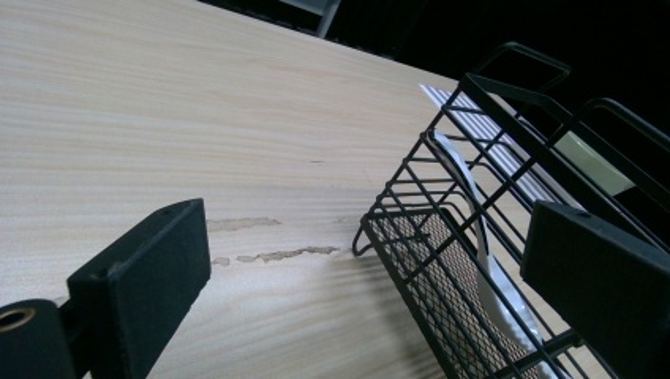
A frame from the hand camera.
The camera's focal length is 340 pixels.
* **depth to pixel (149, 269):** 63 millimetres
* **pixel (367, 305) / pixel (568, 245) distance:** 138 millimetres
* **camera range to pixel (568, 245):** 81 millimetres
* **nearest to cam (pixel (367, 305)|pixel (207, 299)):** pixel (207, 299)
* **Distance (pixel (378, 337), pixel (207, 299)):** 94 millimetres
* **pixel (547, 223) / pixel (381, 146) distance:** 263 millimetres
* **range to pixel (378, 337):** 191 millimetres
* **sensor-to-pixel (381, 146) distance:** 345 millimetres
